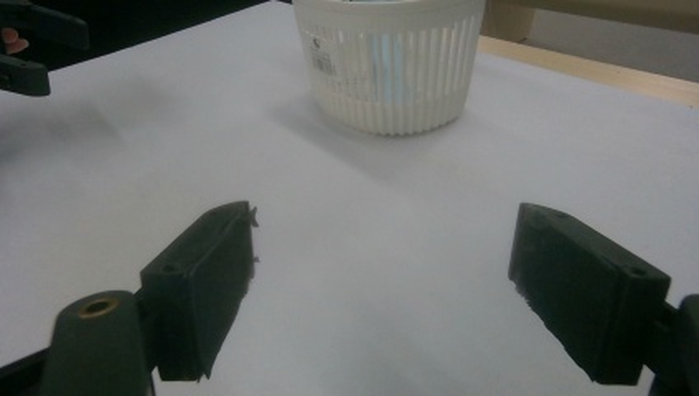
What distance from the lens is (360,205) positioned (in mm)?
238

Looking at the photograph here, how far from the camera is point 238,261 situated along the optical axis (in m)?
0.084

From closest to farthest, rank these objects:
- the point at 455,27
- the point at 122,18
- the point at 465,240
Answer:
the point at 465,240, the point at 455,27, the point at 122,18

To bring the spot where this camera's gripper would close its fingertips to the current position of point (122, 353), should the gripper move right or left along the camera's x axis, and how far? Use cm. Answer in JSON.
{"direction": "left", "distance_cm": 4.1}

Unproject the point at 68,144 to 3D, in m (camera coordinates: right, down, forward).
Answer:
(-0.260, -0.050, 0.330)

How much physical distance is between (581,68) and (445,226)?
31.5cm

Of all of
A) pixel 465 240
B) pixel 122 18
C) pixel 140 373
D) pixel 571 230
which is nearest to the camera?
pixel 140 373

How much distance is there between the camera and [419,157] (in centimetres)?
27.0

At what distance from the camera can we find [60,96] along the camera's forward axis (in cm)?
41.0

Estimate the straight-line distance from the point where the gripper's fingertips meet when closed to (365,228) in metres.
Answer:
0.111

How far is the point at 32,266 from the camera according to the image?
0.224 meters

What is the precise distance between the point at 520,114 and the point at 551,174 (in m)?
0.078

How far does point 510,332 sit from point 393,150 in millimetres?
156

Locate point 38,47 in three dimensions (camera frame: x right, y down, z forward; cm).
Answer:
(-43.3, -21.1, 49.8)

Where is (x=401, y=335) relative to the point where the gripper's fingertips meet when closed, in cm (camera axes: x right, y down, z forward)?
(1.6, 5.9, 5.8)

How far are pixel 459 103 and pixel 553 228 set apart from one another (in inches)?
8.88

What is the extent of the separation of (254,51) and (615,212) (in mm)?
426

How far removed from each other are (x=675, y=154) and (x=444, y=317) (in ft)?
0.702

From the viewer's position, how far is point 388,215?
9.04 inches

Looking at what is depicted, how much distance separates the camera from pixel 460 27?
0.777 ft

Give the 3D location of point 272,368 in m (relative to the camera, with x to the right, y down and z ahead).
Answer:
(-0.035, 0.079, 0.165)

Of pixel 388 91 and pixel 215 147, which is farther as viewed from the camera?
pixel 215 147

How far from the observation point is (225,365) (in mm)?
169

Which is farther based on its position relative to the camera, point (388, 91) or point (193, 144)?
point (193, 144)

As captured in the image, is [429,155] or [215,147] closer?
[429,155]

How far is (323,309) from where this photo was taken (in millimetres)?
185

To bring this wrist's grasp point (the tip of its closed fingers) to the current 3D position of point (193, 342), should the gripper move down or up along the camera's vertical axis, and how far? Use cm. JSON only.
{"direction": "down", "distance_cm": 2.0}
